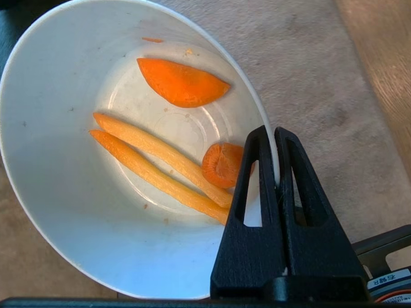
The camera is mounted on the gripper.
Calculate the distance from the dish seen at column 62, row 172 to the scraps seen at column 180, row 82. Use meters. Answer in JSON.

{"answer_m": 0.074}

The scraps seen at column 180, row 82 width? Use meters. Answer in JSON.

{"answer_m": 0.020}

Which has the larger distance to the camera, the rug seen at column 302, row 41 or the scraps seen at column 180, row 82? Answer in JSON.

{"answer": "rug"}

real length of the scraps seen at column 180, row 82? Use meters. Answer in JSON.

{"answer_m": 0.039}

